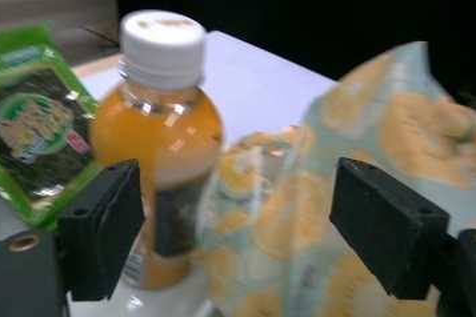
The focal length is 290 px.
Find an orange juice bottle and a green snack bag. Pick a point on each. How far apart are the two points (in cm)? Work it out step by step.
Orange juice bottle: at (156, 141), depth: about 11.9 cm
Green snack bag: at (27, 124), depth: about 22.7 cm
Gap across the image: about 12.4 cm
Depth gap = 22.7 - 11.9 = 10.8 cm
Total distance = sqrt(gap across the image^2 + depth gap^2) = sqrt(12.4^2 + 10.8^2) = 16.4 cm
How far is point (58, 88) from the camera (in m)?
0.250
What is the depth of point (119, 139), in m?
0.123
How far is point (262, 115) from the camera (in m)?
0.388
